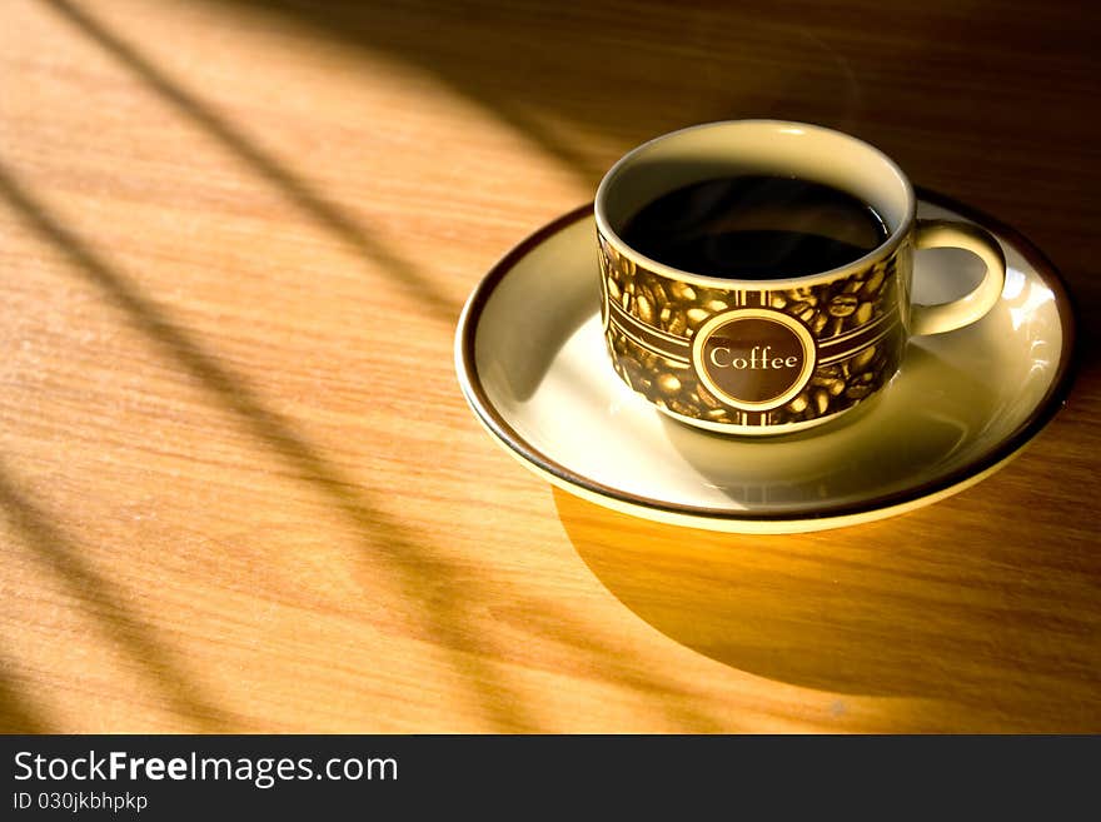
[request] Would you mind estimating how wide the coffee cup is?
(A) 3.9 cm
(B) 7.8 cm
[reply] B
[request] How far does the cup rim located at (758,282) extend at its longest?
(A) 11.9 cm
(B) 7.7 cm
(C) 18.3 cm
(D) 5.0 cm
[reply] B
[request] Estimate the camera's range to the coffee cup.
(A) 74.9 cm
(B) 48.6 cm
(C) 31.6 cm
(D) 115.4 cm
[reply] B
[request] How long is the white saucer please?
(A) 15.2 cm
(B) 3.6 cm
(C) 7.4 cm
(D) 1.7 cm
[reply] A
